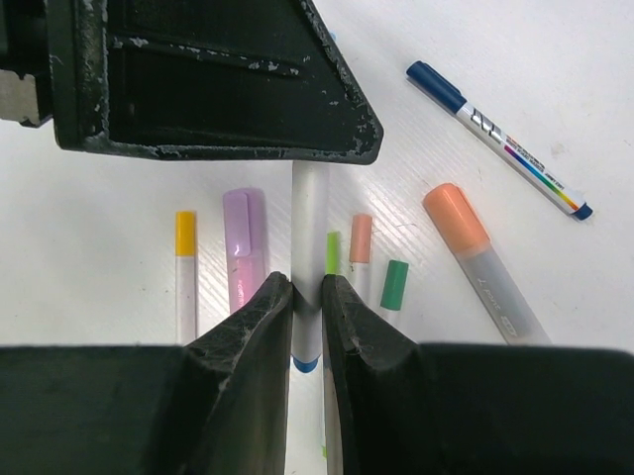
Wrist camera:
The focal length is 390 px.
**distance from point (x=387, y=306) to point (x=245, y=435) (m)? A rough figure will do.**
0.19 metres

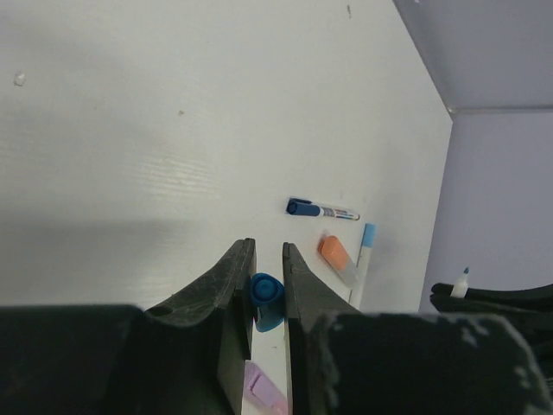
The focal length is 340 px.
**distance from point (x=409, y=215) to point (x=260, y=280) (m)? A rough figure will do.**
0.53 metres

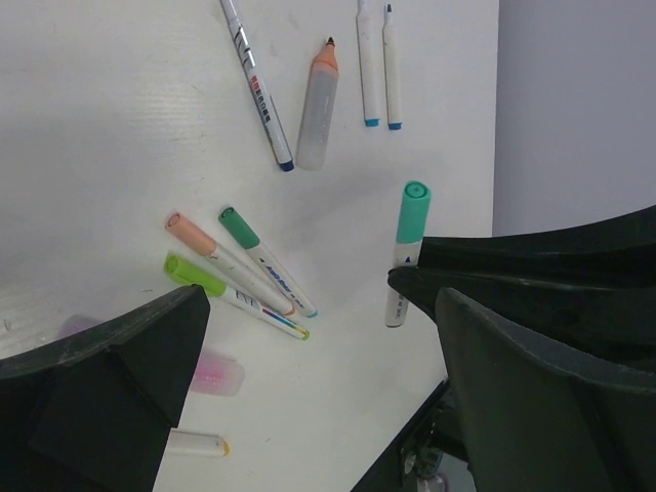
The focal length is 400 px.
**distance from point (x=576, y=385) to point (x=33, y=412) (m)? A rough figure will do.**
0.09 metres

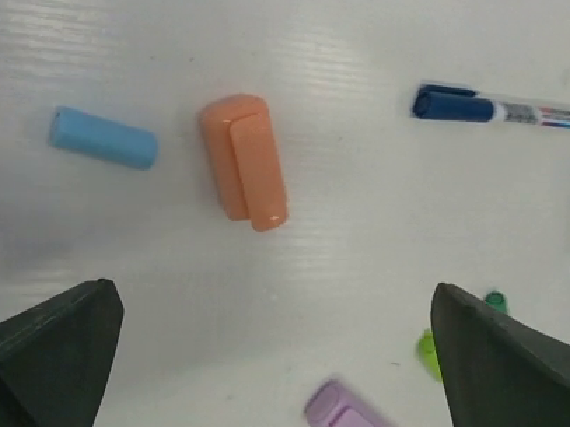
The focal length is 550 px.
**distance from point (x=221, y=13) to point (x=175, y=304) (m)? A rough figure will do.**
0.10 metres

